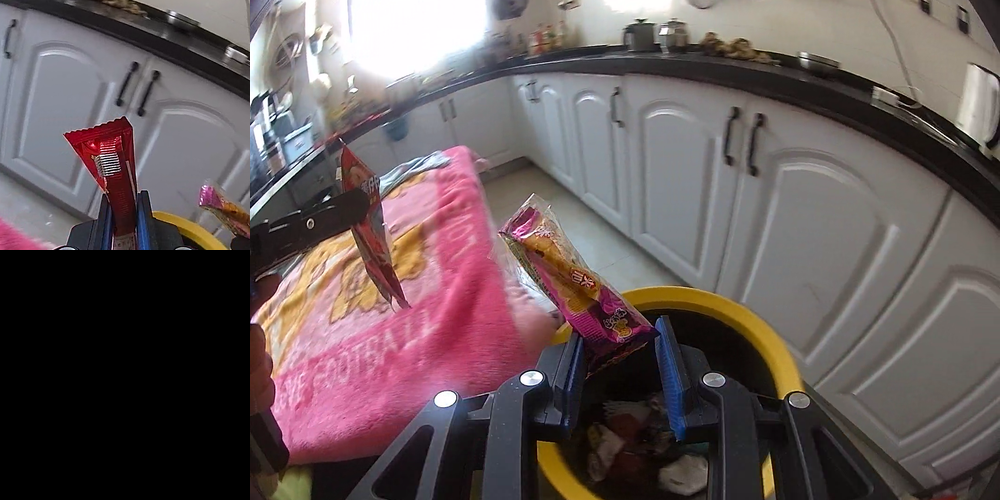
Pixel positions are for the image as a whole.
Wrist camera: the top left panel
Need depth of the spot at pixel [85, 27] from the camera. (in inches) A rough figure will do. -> roughly 26 in
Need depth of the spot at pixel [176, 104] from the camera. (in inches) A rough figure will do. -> roughly 26 in
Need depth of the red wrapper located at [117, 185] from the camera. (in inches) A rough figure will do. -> roughly 4 in
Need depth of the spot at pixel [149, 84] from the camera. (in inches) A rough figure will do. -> roughly 26 in
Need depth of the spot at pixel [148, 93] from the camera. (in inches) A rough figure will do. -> roughly 26 in
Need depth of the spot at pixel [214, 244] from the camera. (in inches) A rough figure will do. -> roughly 17 in
